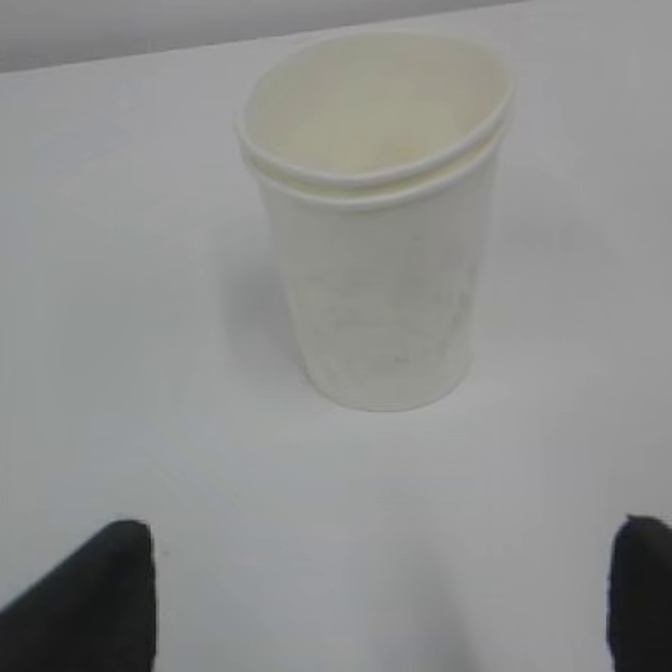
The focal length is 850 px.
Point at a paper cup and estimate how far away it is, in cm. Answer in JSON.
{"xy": [376, 222], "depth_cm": 19.4}
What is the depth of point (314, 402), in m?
0.257
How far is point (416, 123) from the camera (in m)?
0.227
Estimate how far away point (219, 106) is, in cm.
39.8
